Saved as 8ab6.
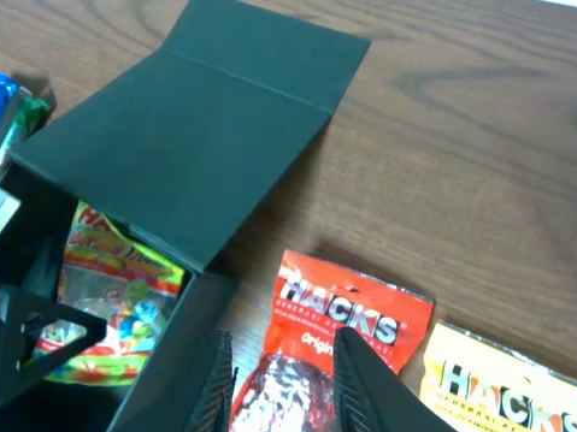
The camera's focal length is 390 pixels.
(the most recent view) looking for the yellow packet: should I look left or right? Right.
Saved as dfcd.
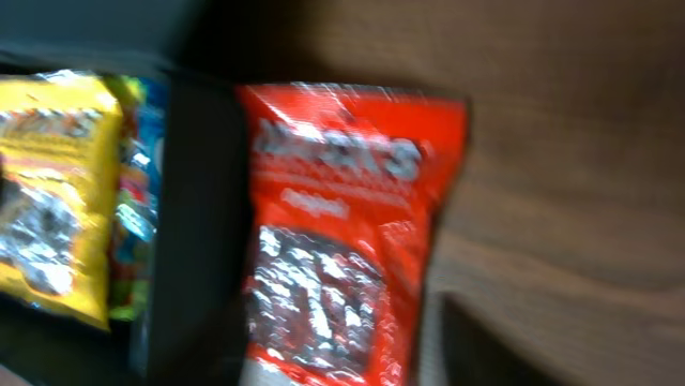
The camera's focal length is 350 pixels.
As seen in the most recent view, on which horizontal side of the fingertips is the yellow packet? Left.
